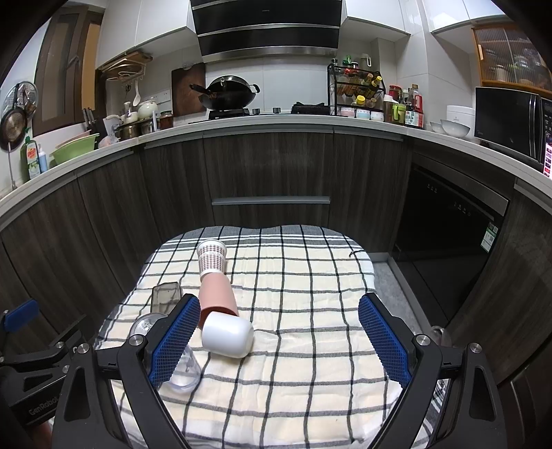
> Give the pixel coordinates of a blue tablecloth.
I can't find the blue tablecloth in this picture.
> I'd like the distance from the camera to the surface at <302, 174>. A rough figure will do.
about 957 mm
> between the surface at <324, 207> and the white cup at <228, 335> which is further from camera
the surface at <324, 207>
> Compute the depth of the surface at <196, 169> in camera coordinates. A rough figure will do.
about 947 mm
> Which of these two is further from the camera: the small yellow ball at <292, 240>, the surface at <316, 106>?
This photo doesn't show any small yellow ball.
